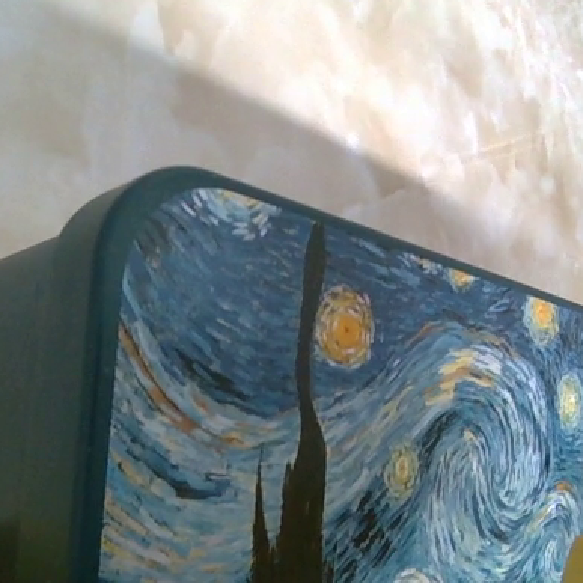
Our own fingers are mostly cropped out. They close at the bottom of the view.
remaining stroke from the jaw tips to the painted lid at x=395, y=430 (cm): 1.3
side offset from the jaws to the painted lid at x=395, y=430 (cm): right: 2.1
